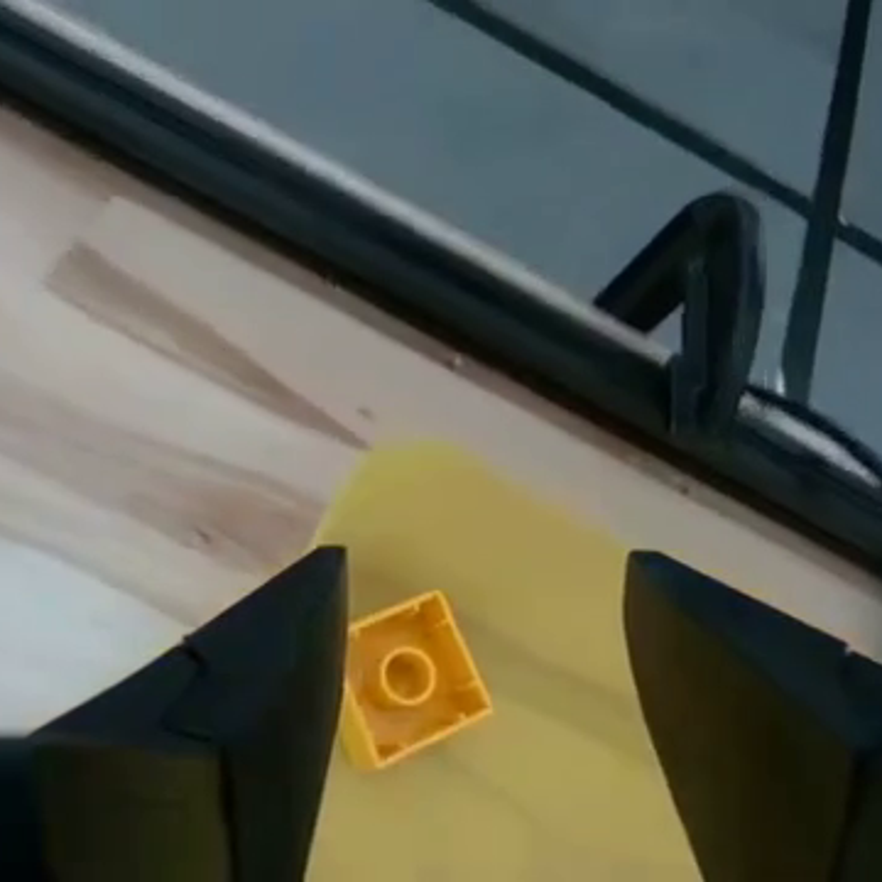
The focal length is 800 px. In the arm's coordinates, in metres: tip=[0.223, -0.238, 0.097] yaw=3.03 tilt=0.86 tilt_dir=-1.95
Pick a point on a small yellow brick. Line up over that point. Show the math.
Small yellow brick: at (410, 679)
Going straight down, the gripper lands at: (328, 700)
Gap right in the image ≈ 0.017 m
Gap up in the image ≈ 0.004 m
Image right, in the arm's axes = (cos(yaw), sin(yaw)) = (cos(3.03), sin(3.03)) = (-0.994, 0.111)
Image up, in the arm's axes = (-sin(yaw), cos(yaw)) = (-0.111, -0.994)
Move = gap right · image right + gap up · image up = 0.017 · (-0.994, 0.111) + 0.004 · (-0.111, -0.994) = (-0.017, -0.002) m
New position = tip + move = (0.223, -0.238) + (-0.017, -0.002) = (0.206, -0.240) m
Length of the move = √((-0.017)² + (-0.002)²) = 0.017 m
Already lined up (within 0.02 m)? 0.017 < 0.02, so yes
